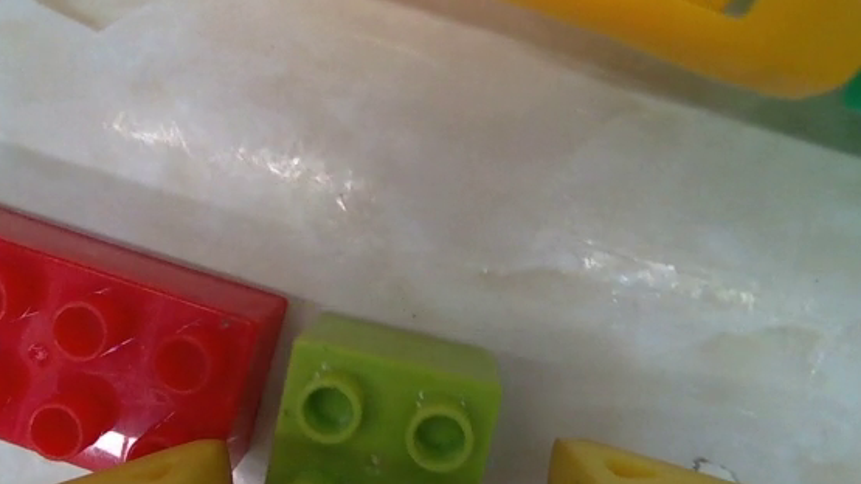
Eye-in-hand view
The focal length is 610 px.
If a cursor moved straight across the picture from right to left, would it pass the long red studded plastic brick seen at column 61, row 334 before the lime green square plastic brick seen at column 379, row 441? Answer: no
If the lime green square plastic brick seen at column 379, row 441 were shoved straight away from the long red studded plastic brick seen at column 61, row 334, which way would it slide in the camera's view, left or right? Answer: right
